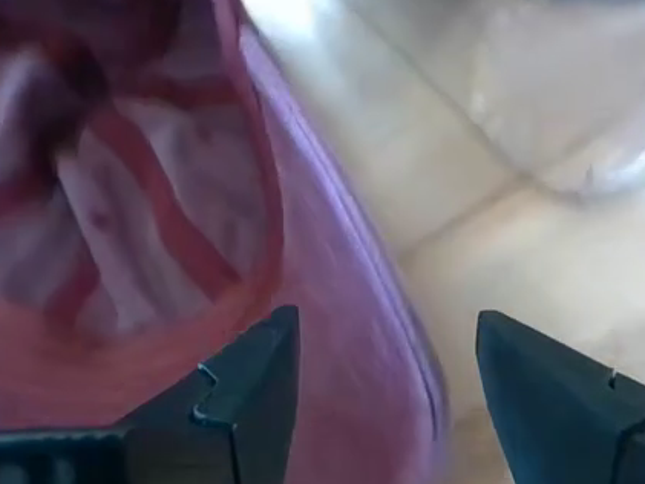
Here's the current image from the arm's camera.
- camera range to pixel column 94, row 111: 240 millimeters
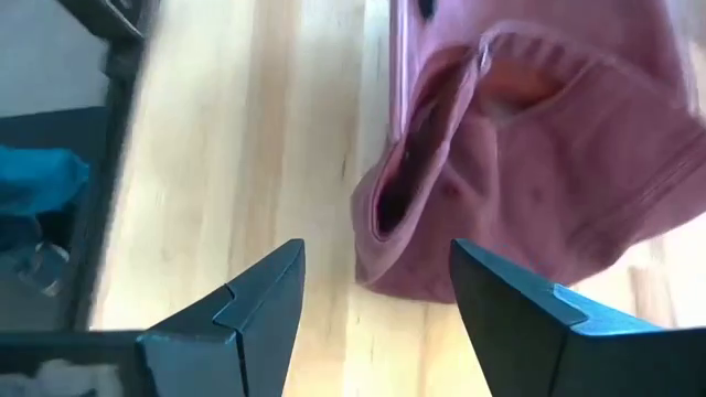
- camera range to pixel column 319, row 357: 199 millimeters
